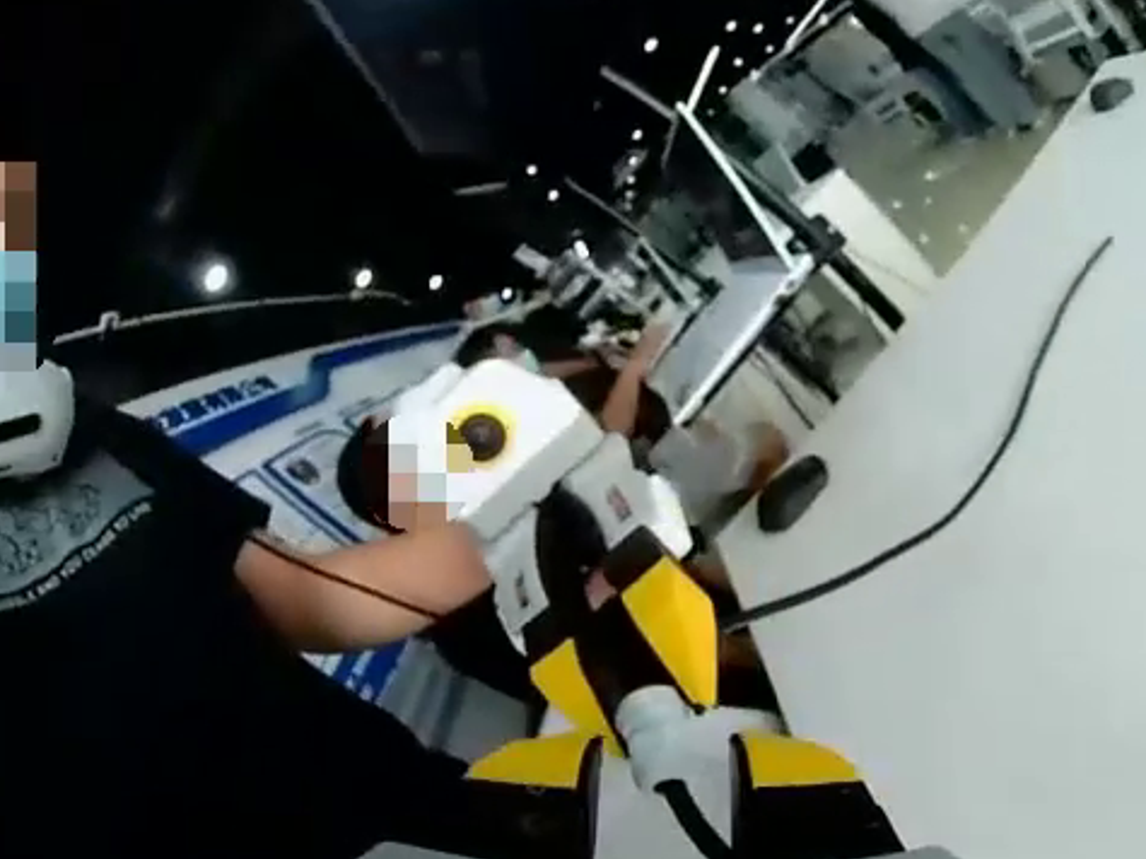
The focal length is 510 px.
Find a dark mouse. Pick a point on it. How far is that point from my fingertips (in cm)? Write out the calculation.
Where the fingertips would meet: pixel (661, 721), depth ≈ 12.5 cm
Dark mouse: pixel (797, 486), depth ≈ 51.9 cm
Forward = object depth - fingertip depth = 51.9 - 12.5 = 39.4 cm
Right of the fingertips ≈ 15.3 cm
Down from the fingertips ≈ -6.4 cm
Distance = √(forward² + right² + down²) = √(39.4² + 15.3² + (-6.4)²) = 42.7 cm
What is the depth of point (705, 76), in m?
4.097
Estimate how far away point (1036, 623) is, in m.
0.230
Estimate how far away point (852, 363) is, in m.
2.140
